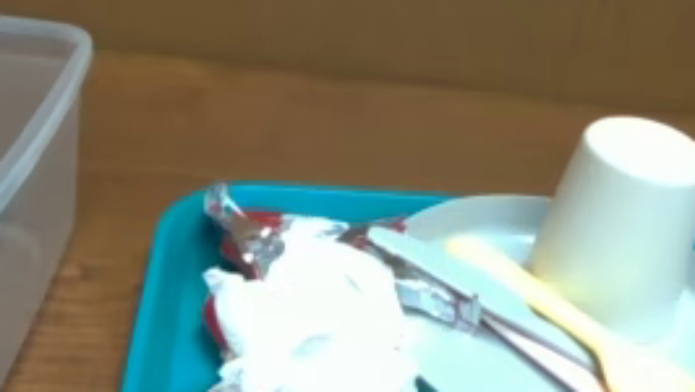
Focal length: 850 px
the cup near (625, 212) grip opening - 0.062 meters
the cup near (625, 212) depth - 0.364 meters
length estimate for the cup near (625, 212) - 0.090 meters
